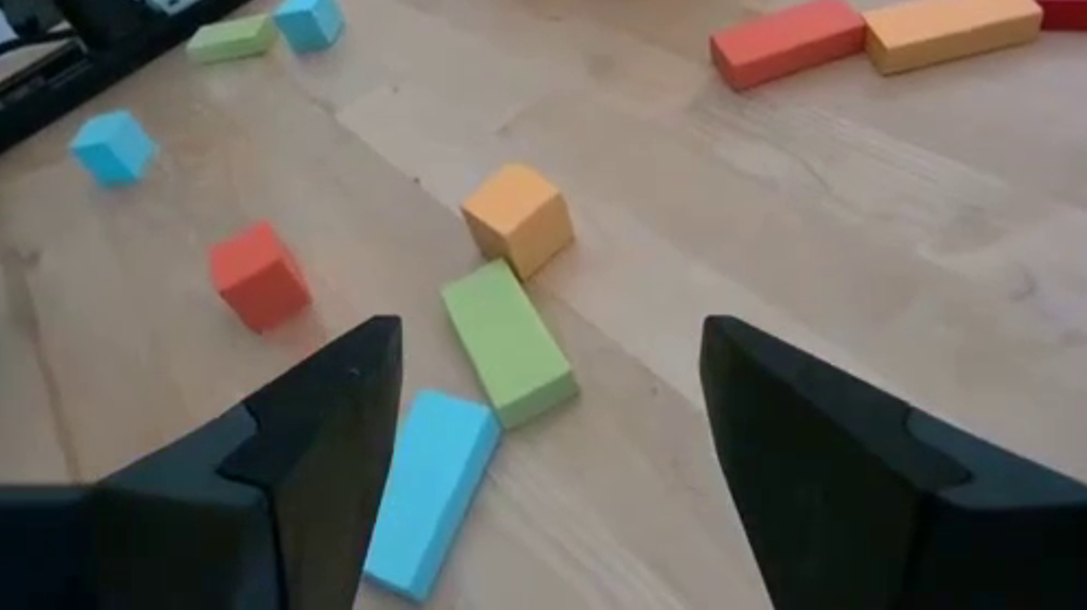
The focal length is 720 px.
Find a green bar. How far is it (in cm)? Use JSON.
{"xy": [510, 342], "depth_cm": 25.2}
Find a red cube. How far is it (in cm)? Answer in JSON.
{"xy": [256, 274], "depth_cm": 29.4}
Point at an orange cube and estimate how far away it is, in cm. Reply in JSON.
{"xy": [521, 217], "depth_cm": 27.2}
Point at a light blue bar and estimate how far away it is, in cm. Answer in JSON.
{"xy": [434, 484], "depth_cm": 22.4}
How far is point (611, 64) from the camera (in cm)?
36.8
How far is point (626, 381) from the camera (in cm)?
24.5
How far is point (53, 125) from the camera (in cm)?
51.5
